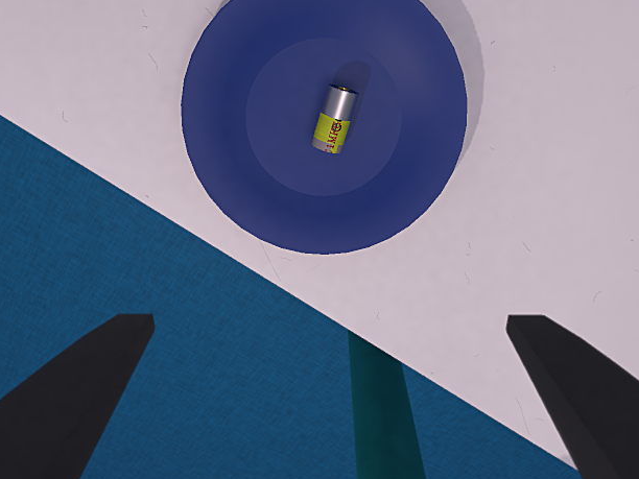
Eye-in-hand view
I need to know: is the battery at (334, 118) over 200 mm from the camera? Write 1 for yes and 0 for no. 1
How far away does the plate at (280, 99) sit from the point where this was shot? 404 mm
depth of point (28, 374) 1658 mm
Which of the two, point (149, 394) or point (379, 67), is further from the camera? point (149, 394)
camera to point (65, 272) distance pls 1489 mm
